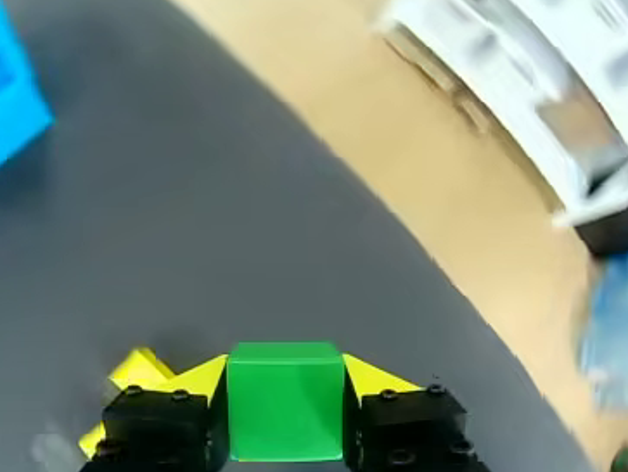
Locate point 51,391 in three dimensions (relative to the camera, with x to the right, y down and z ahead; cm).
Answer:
(-20.1, 12.3, 21.0)

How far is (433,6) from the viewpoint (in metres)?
1.086

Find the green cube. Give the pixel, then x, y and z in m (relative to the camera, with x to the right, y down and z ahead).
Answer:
[284, 401], at (-0.008, 0.048, 0.099)

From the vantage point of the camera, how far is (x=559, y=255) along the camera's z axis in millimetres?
1280

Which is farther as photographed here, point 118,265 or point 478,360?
point 478,360

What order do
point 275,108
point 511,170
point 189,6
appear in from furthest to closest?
1. point 511,170
2. point 189,6
3. point 275,108

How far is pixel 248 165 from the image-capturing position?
28.5 cm

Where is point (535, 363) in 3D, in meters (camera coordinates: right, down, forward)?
(0.853, 0.493, 1.158)

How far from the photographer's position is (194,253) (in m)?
0.261

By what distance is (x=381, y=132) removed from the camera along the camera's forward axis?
1.197 m

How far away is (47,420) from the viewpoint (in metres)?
0.203

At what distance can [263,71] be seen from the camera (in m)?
1.151

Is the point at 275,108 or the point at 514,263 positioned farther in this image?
the point at 514,263

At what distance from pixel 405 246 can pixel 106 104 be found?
286 mm

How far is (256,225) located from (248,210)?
14mm

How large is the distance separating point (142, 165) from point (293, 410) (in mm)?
236

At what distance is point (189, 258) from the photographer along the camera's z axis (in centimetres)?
26.0

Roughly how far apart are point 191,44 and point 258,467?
0.371 m
